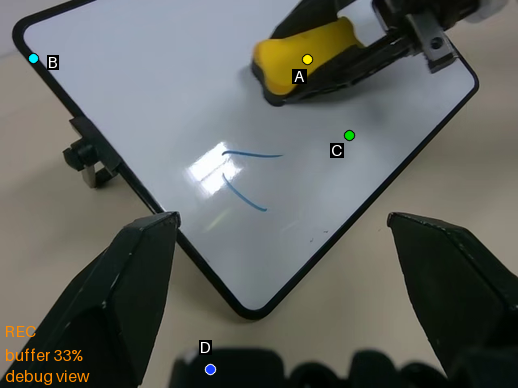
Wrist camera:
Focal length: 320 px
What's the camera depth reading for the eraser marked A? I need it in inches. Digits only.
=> 8
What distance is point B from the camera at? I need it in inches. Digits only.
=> 6
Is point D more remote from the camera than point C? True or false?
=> False
